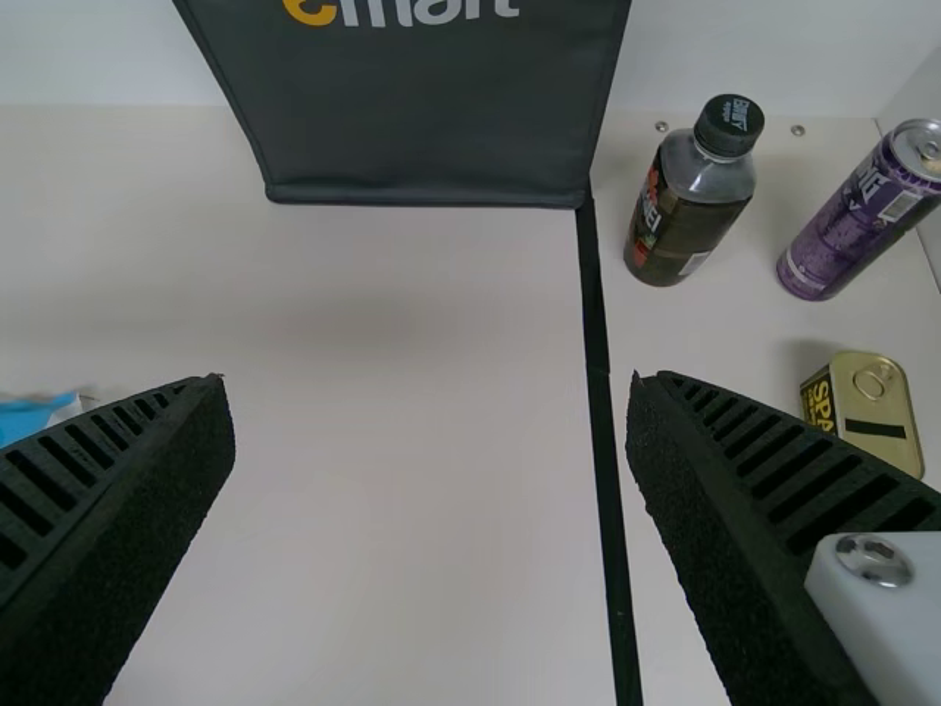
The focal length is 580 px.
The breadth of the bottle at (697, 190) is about 71 millimetres.
